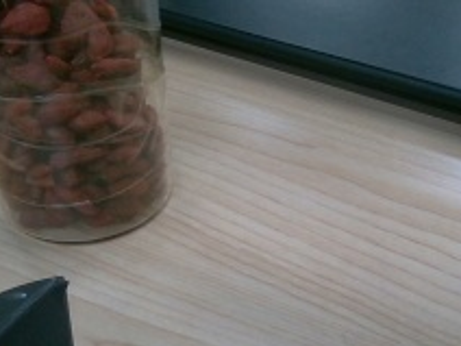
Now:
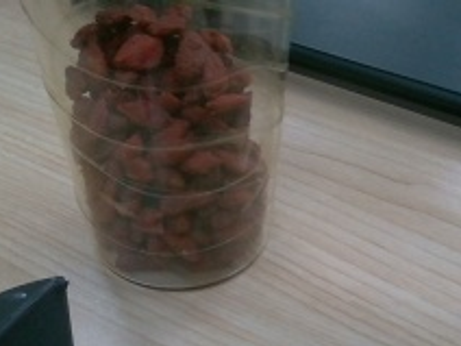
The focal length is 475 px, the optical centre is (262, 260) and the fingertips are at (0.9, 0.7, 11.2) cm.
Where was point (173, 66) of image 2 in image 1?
[59, 33]
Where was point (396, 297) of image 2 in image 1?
[285, 243]
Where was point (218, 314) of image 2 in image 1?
[115, 263]
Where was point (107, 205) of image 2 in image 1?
[1, 162]
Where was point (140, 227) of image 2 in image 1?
[32, 180]
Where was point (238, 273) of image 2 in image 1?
[137, 227]
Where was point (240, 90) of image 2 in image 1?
[128, 55]
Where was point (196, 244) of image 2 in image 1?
[89, 197]
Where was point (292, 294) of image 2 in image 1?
[187, 244]
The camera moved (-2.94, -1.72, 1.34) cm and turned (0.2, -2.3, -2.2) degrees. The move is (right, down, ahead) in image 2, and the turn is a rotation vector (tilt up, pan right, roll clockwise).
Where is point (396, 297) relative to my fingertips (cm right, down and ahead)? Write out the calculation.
Match in image 1: (285, 243)
Lens distortion: small
With the camera's turn undone = (285, 243) rotated by (-0.2, 2.3, 2.2) degrees = (305, 246)
Parallax in x = 305 - 396 = -91 px
Pixels from centre = 305 - 262 = 43 px
Depth = (focal length · move right - pixels from centre · move ahead) / parallax = (475 · (-2.94) - 43 · 1.34) / (-91) = (-1396.5 - 57.62) / (-91) = -1454.12 / (-91) = 16.0 cm
Right of the camera = (x - centre x) · depth / focal length = (396 - 262) · 16.0 / 475 = 4.5 cm
Down from the camera = (y - centre y) · depth / focal length = (297 - 260) · 16.0 / 475 = 1.2 cm
From the fingertips = (right, down, depth) - fingertips = (4.5, 1.2, 16.0) - (0.9, 0.7, 11.2) = (3.6, 0.5, 4.8) cm
Between the fingers? no
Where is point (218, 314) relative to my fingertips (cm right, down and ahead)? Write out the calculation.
Match in image 1: (115, 263)
Lens distortion: small
With the camera's turn undone = (115, 263) rotated by (-0.2, 2.3, 2.2) degrees = (136, 259)
Parallax in x = 136 - 218 = -82 px
Pixels from centre = 136 - 262 = -126 px
Depth = (focal length · move right - pixels from centre · move ahead) / parallax = (475 · (-2.94) - (-126) · 1.34) / (-82) = (-1396.5 - (-168.84)) / (-82) = -1227.66 / (-82) = 15.0 cm
Right of the camera = (x - centre x) · depth / focal length = (218 - 262) · 15.0 / 475 = -1.4 cm
Down from the camera = (y - centre y) · depth / focal length = (314 - 260) · 15.0 / 475 = 1.7 cm
From the fingertips = (right, down, depth) - fingertips = (-1.4, 1.7, 15.0) - (0.9, 0.7, 11.2) = (-2.3, 1.0, 3.8) cm
Between the fingers? no
